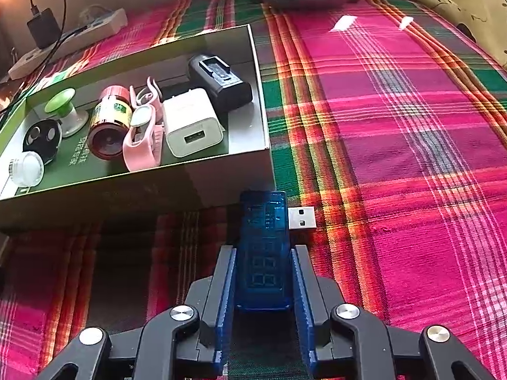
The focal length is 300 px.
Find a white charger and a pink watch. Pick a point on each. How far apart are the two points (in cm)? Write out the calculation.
White charger: at (193, 128), depth ≈ 17.1 cm
Pink watch: at (141, 148), depth ≈ 16.5 cm
Difference in the image plane ≈ 3.2 cm
Depth difference = 17.1 − 16.5 = 0.6 cm
Straight-line distance = √(difference in the image plane² + depth difference²) = √(3.2² + 0.6²) = 3.3 cm
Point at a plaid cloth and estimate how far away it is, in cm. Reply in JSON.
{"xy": [458, 212], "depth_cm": 12.9}
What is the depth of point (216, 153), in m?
0.18
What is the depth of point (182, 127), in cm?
16.7
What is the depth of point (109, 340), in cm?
6.7
